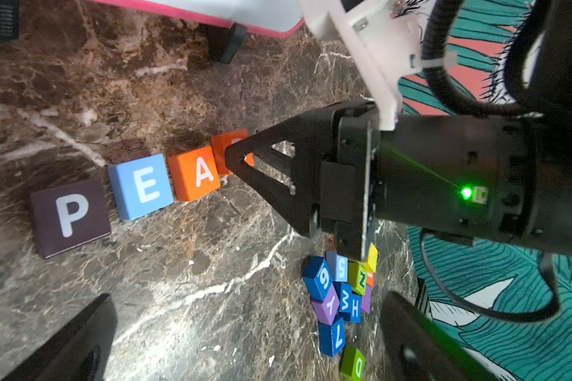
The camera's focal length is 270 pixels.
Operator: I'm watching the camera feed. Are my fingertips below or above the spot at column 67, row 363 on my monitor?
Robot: above
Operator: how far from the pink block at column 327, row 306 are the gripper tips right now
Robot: 233 millimeters
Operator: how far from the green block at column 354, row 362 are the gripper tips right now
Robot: 311 millimeters
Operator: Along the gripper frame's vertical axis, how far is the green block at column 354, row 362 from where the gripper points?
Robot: 259 millimeters down
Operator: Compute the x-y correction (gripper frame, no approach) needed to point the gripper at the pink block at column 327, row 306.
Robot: 86 millimeters right / 177 millimeters down
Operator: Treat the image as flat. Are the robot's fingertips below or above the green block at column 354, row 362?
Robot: above
